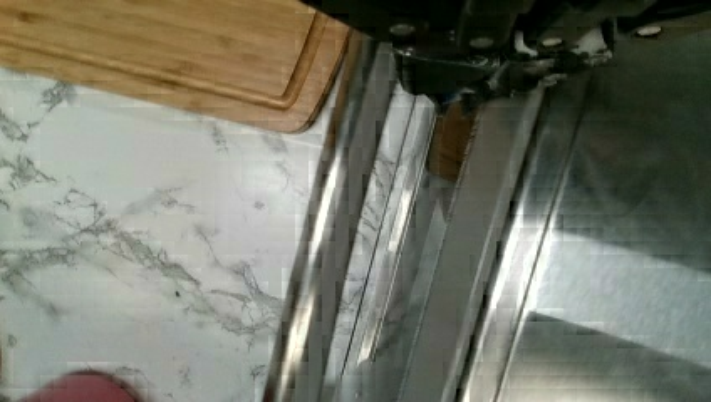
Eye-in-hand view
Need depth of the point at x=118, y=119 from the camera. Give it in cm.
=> Roughly 37.8 centimeters.
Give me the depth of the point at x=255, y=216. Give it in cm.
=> Close to 38.1 centimeters.
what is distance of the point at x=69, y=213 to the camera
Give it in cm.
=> About 38.5 centimeters from the camera.
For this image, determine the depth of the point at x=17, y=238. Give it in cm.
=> About 38.8 centimeters.
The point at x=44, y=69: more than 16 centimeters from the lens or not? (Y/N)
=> Y
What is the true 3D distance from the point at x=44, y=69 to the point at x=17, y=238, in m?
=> Estimated: 0.129 meters.
